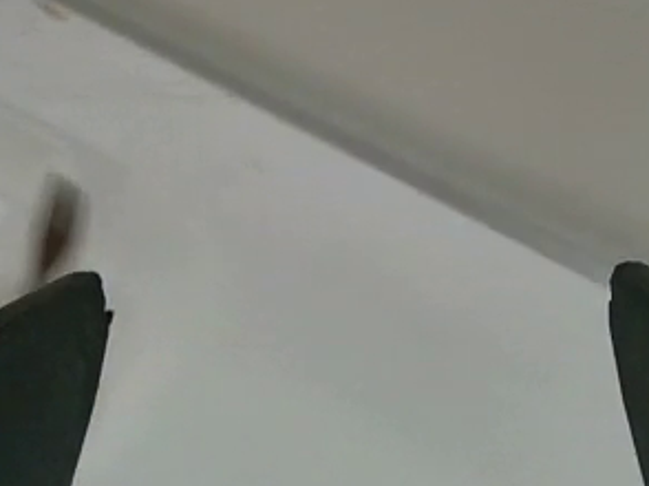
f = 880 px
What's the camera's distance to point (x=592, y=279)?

Around 566 mm.

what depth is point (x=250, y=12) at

Around 637 mm.

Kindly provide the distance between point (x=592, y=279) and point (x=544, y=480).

Around 142 mm.

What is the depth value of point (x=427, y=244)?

Around 582 mm.

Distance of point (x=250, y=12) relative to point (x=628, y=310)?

Around 542 mm.

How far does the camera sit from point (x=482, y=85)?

Around 550 mm.

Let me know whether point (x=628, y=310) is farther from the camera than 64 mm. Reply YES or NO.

YES.

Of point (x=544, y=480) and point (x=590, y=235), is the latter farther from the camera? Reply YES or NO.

YES.

